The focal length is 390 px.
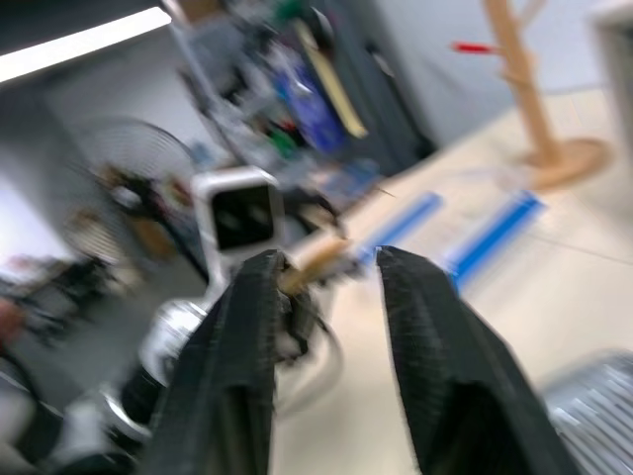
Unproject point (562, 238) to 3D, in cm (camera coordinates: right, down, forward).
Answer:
(25.8, 0.2, 39.9)

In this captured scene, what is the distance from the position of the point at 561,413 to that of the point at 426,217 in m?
0.294

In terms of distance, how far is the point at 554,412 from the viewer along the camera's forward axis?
0.248 m

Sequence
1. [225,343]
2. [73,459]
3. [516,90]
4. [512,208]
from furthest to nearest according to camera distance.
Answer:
[516,90], [512,208], [73,459], [225,343]

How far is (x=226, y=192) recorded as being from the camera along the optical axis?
229 millimetres

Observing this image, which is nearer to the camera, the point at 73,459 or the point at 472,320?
the point at 472,320

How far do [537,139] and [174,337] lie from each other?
49.8 centimetres

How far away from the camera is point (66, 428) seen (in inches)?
13.71

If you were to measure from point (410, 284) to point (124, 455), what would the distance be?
0.353 meters

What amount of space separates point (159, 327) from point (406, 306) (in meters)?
0.279

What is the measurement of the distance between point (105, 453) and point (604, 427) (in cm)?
36.6

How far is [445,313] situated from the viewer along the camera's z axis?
0.067 m

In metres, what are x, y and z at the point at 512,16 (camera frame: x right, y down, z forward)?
(0.242, -0.266, 0.465)

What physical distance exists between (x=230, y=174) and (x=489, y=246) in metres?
0.259

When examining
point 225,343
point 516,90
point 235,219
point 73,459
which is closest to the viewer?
point 225,343

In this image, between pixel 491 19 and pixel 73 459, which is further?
pixel 491 19

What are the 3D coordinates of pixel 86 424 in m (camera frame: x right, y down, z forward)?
(-0.201, 0.167, 0.344)

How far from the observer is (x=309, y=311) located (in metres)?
0.239

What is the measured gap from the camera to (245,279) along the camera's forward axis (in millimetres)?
78

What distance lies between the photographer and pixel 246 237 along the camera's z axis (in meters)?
0.239

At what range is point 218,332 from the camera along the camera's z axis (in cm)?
6.7

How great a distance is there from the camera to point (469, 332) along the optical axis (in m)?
0.064

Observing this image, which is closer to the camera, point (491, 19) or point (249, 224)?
point (249, 224)
